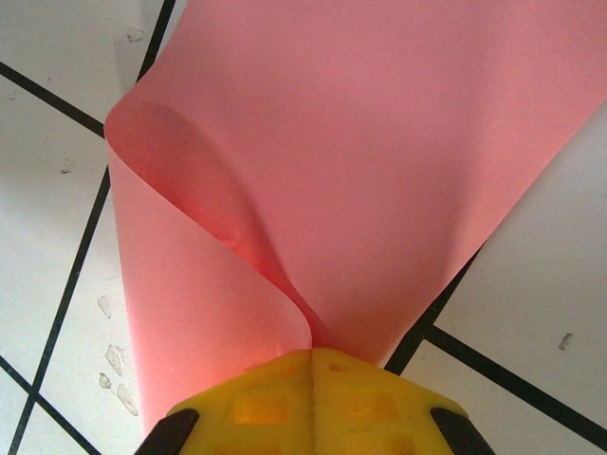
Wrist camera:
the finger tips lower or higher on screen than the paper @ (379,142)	lower
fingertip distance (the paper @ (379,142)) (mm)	57
